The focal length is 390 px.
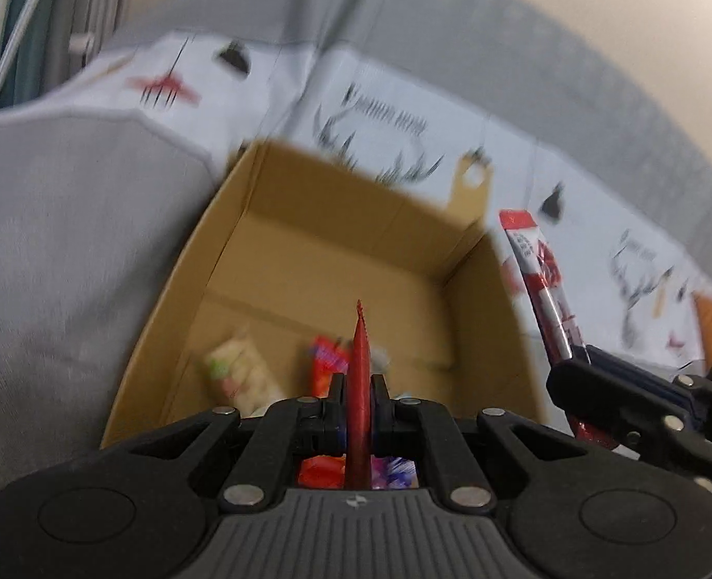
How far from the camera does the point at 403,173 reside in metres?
0.509

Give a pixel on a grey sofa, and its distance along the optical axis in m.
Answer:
[48,232], 0.157 m

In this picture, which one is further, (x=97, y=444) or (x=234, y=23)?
(x=234, y=23)

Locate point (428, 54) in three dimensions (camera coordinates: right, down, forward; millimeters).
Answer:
(107, -352, 496)

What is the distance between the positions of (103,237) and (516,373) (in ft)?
1.082

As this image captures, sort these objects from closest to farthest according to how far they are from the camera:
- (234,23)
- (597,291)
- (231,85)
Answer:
(231,85), (234,23), (597,291)

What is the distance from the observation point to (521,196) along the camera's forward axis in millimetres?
559

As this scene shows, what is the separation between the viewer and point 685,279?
2.463 feet

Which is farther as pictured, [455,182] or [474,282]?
[455,182]

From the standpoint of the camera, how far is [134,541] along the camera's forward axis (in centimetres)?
4.2

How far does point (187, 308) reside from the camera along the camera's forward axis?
0.884 feet

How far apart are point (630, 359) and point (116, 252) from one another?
825mm

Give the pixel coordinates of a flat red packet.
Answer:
[359,352]

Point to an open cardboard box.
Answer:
(245, 211)

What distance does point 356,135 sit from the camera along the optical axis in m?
0.487

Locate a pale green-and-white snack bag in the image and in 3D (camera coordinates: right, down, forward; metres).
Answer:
[238, 368], at (-0.087, 0.058, 0.274)

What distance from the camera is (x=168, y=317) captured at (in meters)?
0.216

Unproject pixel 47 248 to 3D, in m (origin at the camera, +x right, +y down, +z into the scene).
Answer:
(-0.161, -0.021, 0.153)

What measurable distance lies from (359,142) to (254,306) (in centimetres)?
27.2

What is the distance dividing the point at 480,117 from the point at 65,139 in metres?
0.537

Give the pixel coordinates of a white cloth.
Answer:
[396, 113]

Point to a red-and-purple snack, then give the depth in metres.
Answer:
(324, 359), 0.311 metres

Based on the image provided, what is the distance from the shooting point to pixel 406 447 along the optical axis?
0.098 metres
